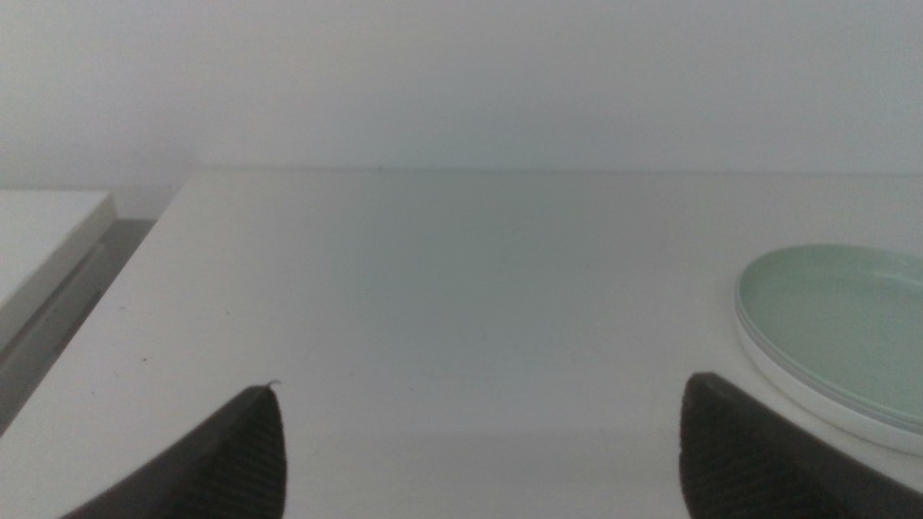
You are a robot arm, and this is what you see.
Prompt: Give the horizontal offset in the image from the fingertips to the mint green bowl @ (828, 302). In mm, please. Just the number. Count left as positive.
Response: -241

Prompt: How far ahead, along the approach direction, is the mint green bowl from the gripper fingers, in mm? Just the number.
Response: 293

